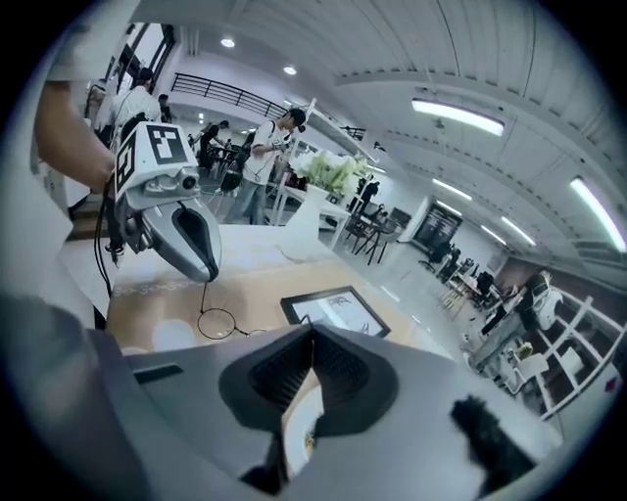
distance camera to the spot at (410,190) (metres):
4.3
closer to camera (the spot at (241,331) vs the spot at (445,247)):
spot at (241,331)
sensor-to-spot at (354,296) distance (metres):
0.4
